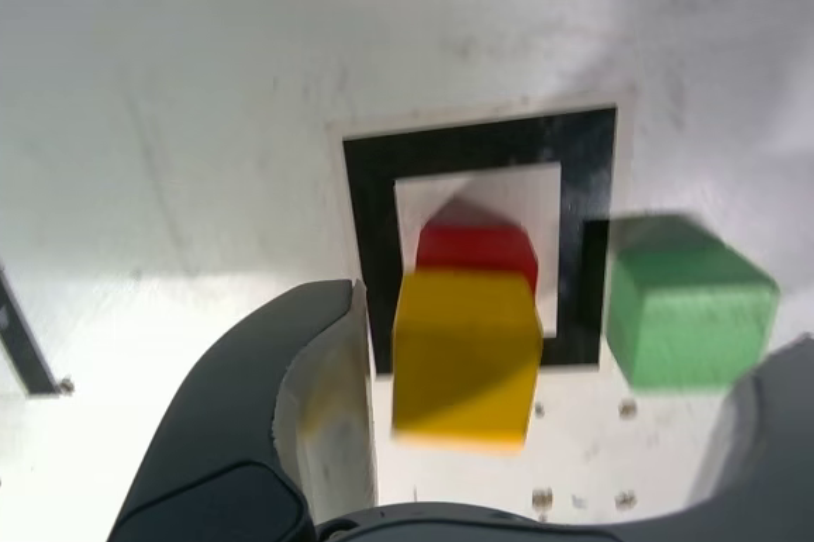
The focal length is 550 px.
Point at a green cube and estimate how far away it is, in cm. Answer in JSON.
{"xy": [686, 316], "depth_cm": 17.9}
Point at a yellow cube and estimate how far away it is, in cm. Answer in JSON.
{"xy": [466, 354], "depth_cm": 15.1}
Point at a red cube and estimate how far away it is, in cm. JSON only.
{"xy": [478, 247], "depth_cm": 19.1}
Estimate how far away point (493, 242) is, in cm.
19.4
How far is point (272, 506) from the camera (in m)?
0.067
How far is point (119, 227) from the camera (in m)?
0.236
